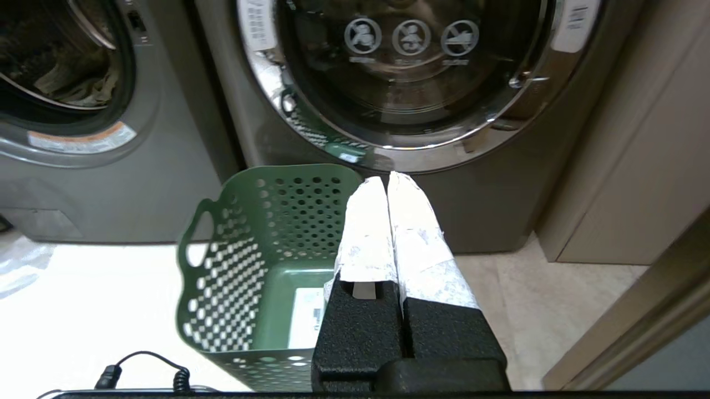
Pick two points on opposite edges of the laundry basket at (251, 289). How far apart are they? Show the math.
Real size ≈ 38.7 cm
Opposite edges: (231, 374), (281, 166)
Size in pixels = √((281 − 231)² + (374 − 166)²) = 214 px
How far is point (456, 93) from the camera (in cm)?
61.2
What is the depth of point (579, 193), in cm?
75.8
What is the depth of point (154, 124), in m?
0.716
